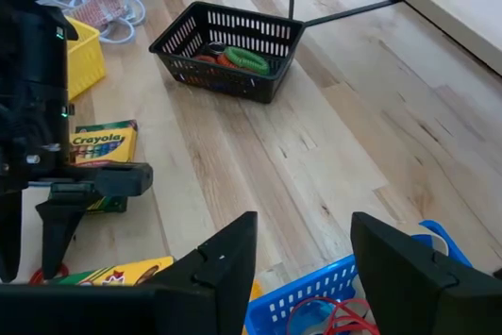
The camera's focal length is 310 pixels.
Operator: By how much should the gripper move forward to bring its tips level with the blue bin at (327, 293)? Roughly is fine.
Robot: 8 cm.
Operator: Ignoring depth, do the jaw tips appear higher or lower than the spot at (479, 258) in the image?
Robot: Higher.
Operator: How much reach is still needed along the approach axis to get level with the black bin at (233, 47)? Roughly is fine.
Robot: 32 cm.
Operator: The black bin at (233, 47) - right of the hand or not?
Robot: No.
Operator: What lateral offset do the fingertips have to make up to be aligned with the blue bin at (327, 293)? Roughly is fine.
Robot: Right by 3 cm.
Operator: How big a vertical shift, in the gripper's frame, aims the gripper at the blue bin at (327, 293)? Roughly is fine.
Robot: Down by 11 cm.
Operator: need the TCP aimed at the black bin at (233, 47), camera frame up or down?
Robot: Up.
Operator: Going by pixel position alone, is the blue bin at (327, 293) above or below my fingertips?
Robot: Below.
